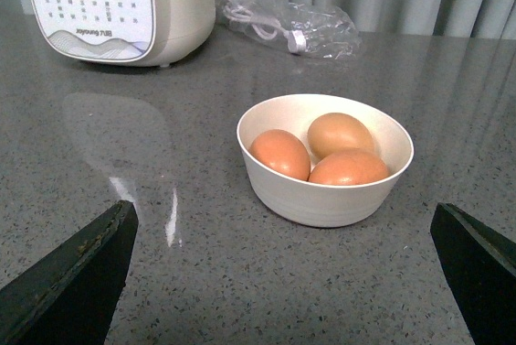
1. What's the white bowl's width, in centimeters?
10.3 cm
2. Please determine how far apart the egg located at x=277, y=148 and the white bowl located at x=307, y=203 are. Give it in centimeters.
4.6 cm
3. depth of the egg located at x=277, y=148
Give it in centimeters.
24.6 cm
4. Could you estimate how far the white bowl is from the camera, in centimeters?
21.6 cm
